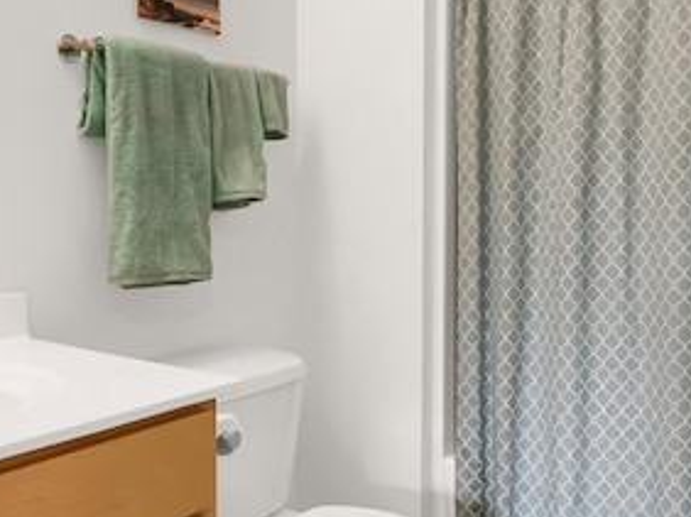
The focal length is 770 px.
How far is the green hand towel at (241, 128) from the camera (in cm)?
167.4
